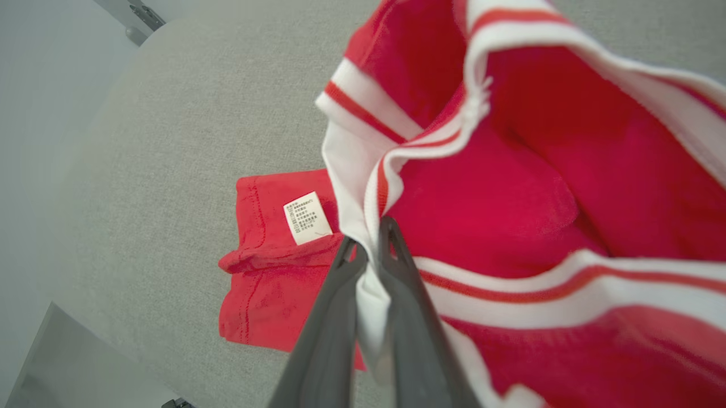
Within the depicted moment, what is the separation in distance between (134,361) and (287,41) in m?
0.390

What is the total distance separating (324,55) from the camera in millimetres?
293

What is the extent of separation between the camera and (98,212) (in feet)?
1.136

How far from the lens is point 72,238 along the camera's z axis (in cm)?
35.6

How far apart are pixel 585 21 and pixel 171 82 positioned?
47.2cm

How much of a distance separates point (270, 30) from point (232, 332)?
339mm

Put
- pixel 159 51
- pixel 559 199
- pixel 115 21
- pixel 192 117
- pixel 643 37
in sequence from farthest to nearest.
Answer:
pixel 115 21
pixel 159 51
pixel 192 117
pixel 643 37
pixel 559 199

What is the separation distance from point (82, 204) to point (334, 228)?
1.305ft

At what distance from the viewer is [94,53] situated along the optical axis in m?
0.779

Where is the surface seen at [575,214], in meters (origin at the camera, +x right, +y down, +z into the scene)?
(0.123, 0.007, 0.158)

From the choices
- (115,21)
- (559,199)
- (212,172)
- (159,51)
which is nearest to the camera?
(559,199)

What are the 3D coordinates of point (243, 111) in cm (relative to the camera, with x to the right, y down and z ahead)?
(-12.8, -9.9, 30.3)

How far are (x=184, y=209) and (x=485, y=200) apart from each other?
286mm

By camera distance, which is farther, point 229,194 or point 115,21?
point 115,21

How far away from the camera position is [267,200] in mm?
229

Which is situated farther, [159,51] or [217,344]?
[159,51]

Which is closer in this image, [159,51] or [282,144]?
[282,144]

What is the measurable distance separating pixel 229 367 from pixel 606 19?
42.7cm

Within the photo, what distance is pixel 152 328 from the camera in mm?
275

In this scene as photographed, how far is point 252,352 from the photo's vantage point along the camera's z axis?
0.228m

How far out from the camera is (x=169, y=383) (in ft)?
0.844

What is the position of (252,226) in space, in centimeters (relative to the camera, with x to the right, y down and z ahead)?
(-8.8, 1.9, 22.7)

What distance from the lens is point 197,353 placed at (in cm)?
24.9
